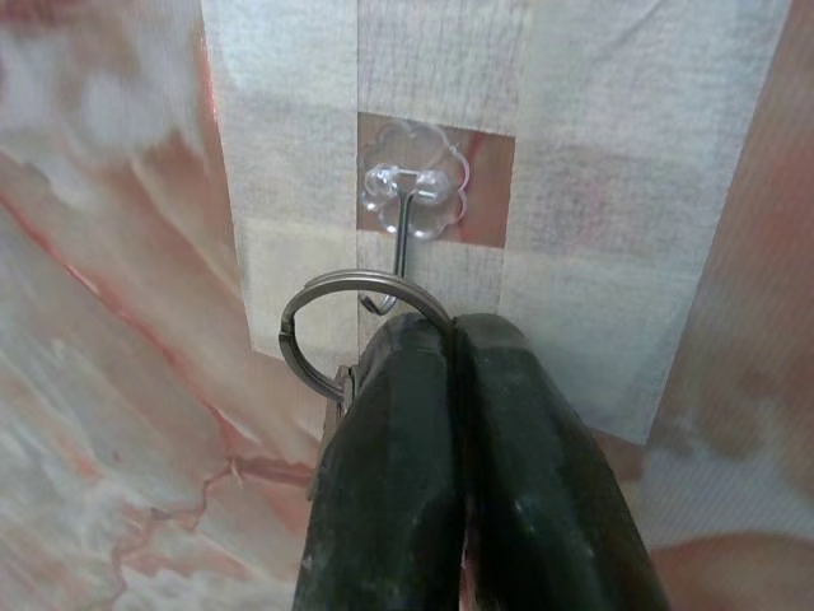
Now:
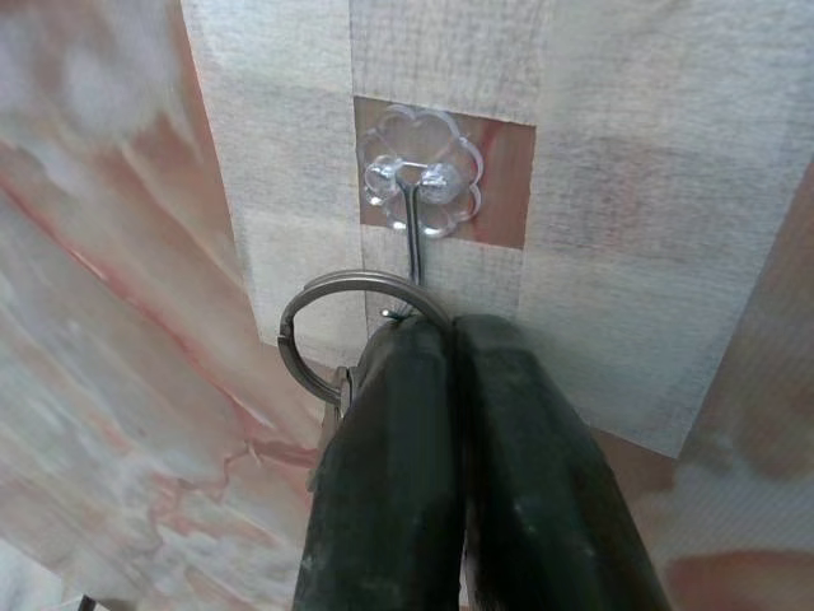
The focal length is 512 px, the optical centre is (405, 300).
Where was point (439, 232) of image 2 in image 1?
[429, 234]
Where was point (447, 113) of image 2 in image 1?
[439, 126]
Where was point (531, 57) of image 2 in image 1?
[510, 79]
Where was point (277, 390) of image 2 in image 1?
[265, 401]
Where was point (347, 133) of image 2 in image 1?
[350, 144]
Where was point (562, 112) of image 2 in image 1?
[537, 125]
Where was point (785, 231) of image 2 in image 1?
[723, 224]
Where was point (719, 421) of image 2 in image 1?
[680, 405]
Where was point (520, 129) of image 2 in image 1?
[501, 140]
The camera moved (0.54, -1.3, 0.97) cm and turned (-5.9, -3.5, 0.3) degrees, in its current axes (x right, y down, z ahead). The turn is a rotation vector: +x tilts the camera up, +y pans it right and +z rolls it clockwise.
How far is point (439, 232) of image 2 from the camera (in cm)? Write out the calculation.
Same point in image 1: (429, 234)
Lens distortion: small
Corrected for the turn = (429, 234) rotated by (5.9, 3.5, -0.3) degrees = (461, 179)
Parallax in y = 179 - 232 = -53 px
Pixels from centre = 179 - 300 = -121 px
Depth = (focal length * move down - pixels from centre * move ahead) / parallax = (512 * (-1.3) - (-121) * 0.97) / (-53) = (-665.6 - (-117.37)) / (-53) = -548.23 / (-53) = 10.3 cm
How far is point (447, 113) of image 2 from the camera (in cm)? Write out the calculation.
Same point in image 1: (439, 126)
Lens distortion: small
Corrected for the turn = (439, 126) rotated by (5.9, 3.5, -0.3) degrees = (472, 63)
Parallax in y = 63 - 113 = -50 px
Pixels from centre = 63 - 300 = -237 px
Depth = (focal length * move down - pixels from centre * move ahead) / parallax = (512 * (-1.3) - (-237) * 0.97) / (-50) = (-665.6 - (-229.89)) / (-50) = -435.71 / (-50) = 8.7 cm
